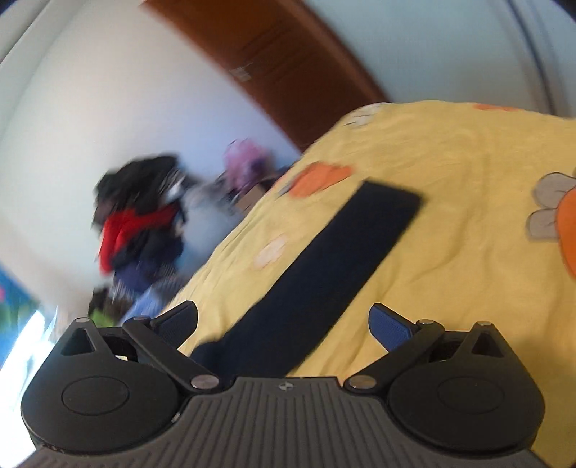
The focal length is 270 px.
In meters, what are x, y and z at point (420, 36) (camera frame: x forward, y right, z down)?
(0.547, 0.407, -0.611)

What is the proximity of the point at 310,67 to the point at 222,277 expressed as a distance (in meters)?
2.08

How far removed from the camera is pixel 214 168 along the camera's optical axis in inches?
83.99

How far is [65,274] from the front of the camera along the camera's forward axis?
223.8 centimetres

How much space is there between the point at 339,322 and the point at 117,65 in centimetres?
248.0

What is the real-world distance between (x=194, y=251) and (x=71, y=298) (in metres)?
1.88

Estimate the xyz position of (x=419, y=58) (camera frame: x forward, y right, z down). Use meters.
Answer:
(0.647, 0.444, -0.597)

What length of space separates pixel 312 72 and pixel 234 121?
2.547 ft

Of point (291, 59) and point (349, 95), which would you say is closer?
point (291, 59)

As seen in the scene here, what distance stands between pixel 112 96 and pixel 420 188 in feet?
7.91

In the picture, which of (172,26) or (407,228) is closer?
(407,228)

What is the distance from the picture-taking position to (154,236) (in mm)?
1558

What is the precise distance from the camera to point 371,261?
0.868ft

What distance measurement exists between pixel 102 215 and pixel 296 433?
2023 millimetres

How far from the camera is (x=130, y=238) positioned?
1.48 meters

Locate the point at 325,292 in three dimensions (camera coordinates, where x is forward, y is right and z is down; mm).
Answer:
(284, 45, 56)

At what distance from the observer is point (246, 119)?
2019 mm

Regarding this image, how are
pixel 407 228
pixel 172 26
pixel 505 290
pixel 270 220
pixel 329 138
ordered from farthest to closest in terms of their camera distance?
1. pixel 172 26
2. pixel 329 138
3. pixel 270 220
4. pixel 407 228
5. pixel 505 290

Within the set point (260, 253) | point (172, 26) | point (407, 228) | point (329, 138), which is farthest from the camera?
point (172, 26)

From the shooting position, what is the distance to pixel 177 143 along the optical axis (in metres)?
1.99

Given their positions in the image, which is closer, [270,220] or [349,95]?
[270,220]

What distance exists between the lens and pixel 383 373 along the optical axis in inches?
2.37

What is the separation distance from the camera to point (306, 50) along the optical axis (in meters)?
1.81
